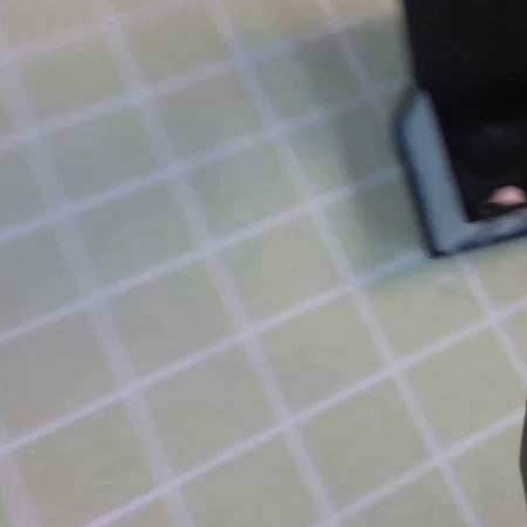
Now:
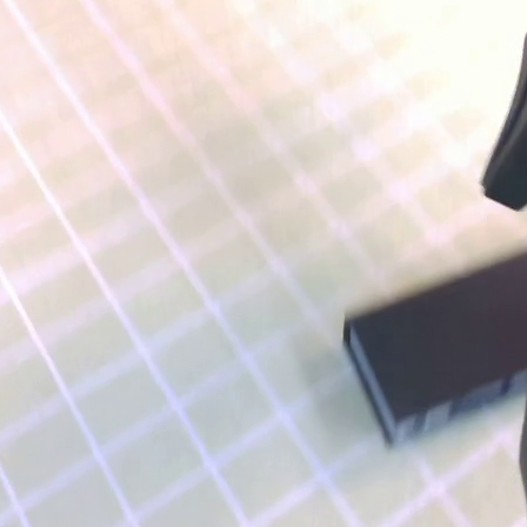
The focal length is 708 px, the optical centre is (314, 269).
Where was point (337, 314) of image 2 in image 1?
[393, 89]
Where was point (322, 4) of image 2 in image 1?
out of view
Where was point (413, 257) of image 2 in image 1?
hidden
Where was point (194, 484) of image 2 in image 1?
[187, 270]
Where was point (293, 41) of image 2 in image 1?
out of view
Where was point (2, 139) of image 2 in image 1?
out of view
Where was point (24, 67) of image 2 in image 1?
out of view
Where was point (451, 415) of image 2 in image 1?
out of view
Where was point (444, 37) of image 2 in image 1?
out of view
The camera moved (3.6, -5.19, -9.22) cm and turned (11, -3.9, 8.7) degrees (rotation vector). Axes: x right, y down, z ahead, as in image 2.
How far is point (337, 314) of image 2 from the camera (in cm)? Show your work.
Same point in image 1: (393, 89)
Lens distortion: small
With the camera's turn undone = (393, 89) rotated by (-11, 3.9, -8.7) degrees = (422, 214)
Shift in y = 214 - 314 = -100 px
Pixels from centre = 214 - 269 = -55 px
Depth = (focal length * move down - pixels from centre * move ahead) / shift = (708 * (-5.19) - (-55) * (-9.22)) / (-100) = (-3674.52 - 507.1) / (-100) = -4181.62 / (-100) = 41.8 cm
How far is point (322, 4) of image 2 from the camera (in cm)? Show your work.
Same point in image 1: out of view, so can't triangulate
Depth by eye: about 52.5 cm
